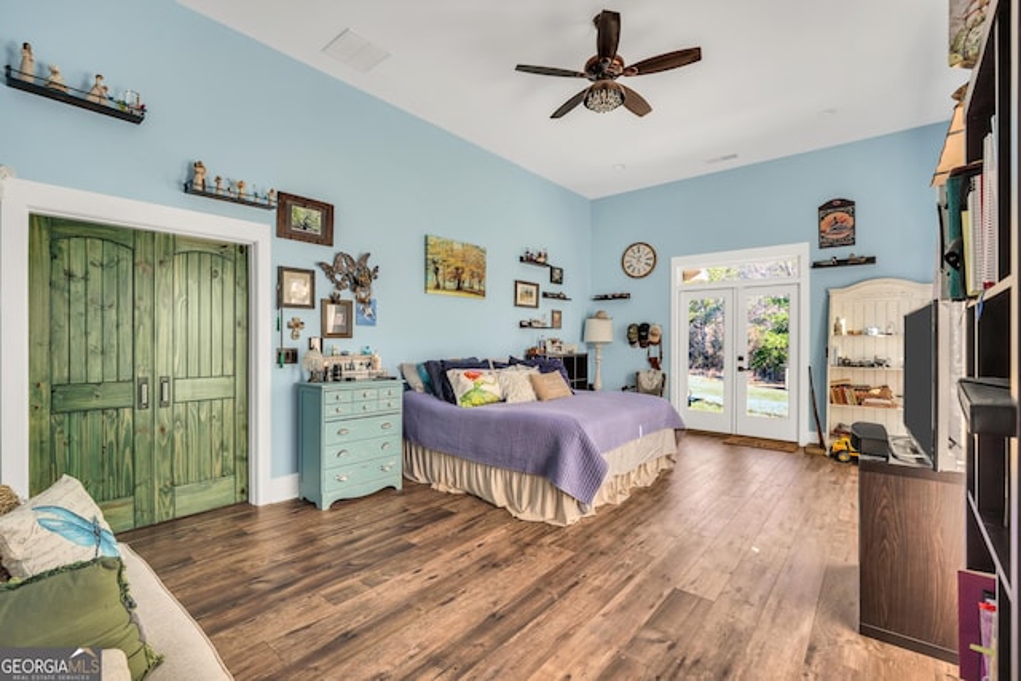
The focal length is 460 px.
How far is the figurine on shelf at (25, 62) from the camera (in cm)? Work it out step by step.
Endpoints: (29, 43), (25, 78)
Physical span ≈ 18.8 cm
Span in pixels = √((29 - 25)² + (78 - 43)²) = 35 px
Depth = focal length · physical span / span in pixels = 460 · 18.8 / 35 = 247.1 cm
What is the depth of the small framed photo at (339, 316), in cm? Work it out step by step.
Endpoints: (340, 298), (340, 338)
Physical span ≈ 33.2 cm
Span in pixels = 338 - 298 = 40 px
Depth = focal length · physical span / span in pixels = 460 · 33.2 / 40 = 381.8 cm
